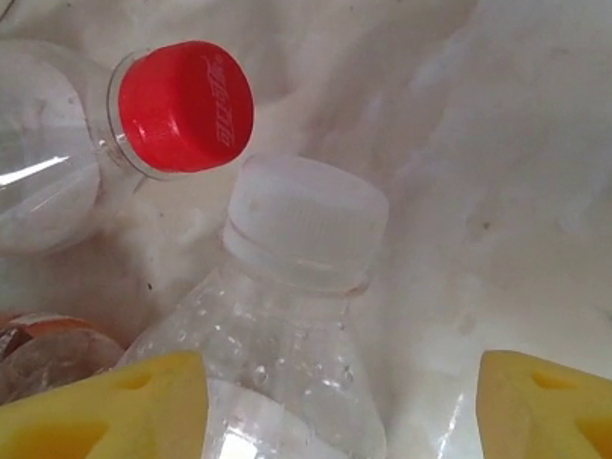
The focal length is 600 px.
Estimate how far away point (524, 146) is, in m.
0.13
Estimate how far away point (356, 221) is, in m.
0.11
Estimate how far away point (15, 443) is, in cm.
6.7
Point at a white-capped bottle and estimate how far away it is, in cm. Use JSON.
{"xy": [306, 227], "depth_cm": 11.0}
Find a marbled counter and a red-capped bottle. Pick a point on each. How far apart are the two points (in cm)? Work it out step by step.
Marbled counter: pixel (582, 12), depth ≈ 12.7 cm
Red-capped bottle: pixel (181, 106), depth ≈ 12.9 cm
Gap across the image ≈ 8.8 cm
Depth gap = 12.9 - 12.7 = 0.2 cm
Total distance = √(gap across the image² + depth gap²) = √(8.8² + 0.2²) = 8.8 cm
